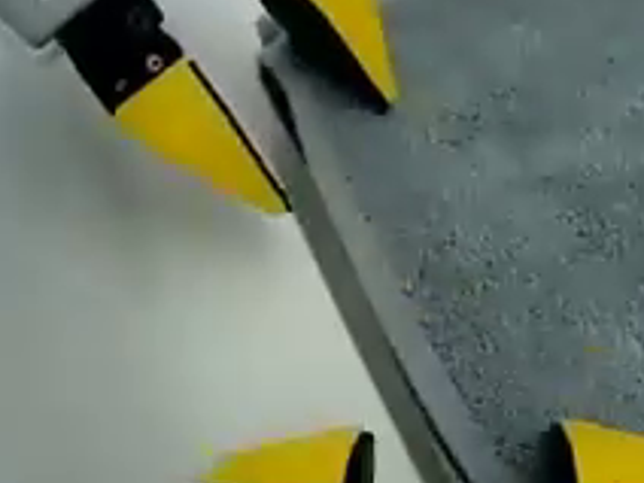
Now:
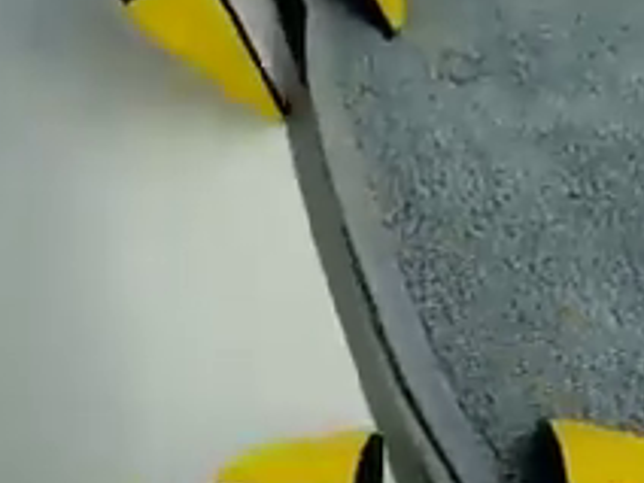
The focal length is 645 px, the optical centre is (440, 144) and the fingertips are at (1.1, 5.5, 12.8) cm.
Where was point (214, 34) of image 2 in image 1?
[207, 132]
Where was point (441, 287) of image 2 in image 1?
[465, 343]
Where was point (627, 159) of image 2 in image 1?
[629, 189]
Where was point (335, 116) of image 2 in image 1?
[341, 197]
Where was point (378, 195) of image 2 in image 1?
[394, 267]
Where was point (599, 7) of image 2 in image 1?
[586, 41]
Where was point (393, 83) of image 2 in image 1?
[392, 155]
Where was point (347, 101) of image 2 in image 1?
[350, 180]
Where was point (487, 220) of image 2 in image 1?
[503, 271]
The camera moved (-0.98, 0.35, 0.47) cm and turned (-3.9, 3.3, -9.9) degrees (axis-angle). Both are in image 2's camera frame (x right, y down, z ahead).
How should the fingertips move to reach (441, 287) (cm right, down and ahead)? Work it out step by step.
Match in image 1: (465, 343)
Lens distortion: small
With the camera's turn undone = (465, 343) rotated by (3.9, -3.3, 9.9) degrees = (398, 294)
Parallax in x = 398 - 441 = -43 px
Pixels from centre = 398 - 440 = -42 px
Depth = (focal length * move right - pixels from centre * move ahead) / parallax = (645 * (-0.98) - (-42) * 0.47) / (-43) = (-632.1 - (-19.74)) / (-43) = -612.36 / (-43) = 14.2 cm
Right of the camera = (x - centre x) * depth / focal length = (441 - 440) * 14.2 / 645 = 0.0 cm
Down from the camera = (y - centre y) * depth / focal length = (287 - 144) * 14.2 / 645 = 3.1 cm
From the fingertips = (right, down, depth) - fingertips = (0.0, 3.1, 14.2) - (1.1, 5.5, 12.8) = (-1.1, -2.4, 1.4) cm
Between the fingers? no
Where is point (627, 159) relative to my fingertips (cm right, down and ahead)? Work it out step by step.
Match in image 1: (629, 189)
Lens distortion: small
With the camera's turn undone = (629, 189) rotated by (3.9, -3.3, 9.9) degrees = (582, 173)
Parallax in x = 582 - 627 = -45 px
Pixels from centre = 582 - 440 = 142 px
Depth = (focal length * move right - pixels from centre * move ahead) / parallax = (645 * (-0.98) - 142 * 0.47) / (-45) = (-632.1 - 66.74) / (-45) = -698.84 / (-45) = 15.5 cm
Right of the camera = (x - centre x) * depth / focal length = (627 - 440) * 15.5 / 645 = 4.5 cm
Down from the camera = (y - centre y) * depth / focal length = (159 - 144) * 15.5 / 645 = 0.4 cm
From the fingertips = (right, down, depth) - fingertips = (4.5, 0.4, 15.5) - (1.1, 5.5, 12.8) = (3.4, -5.1, 2.7) cm
Between the fingers? no
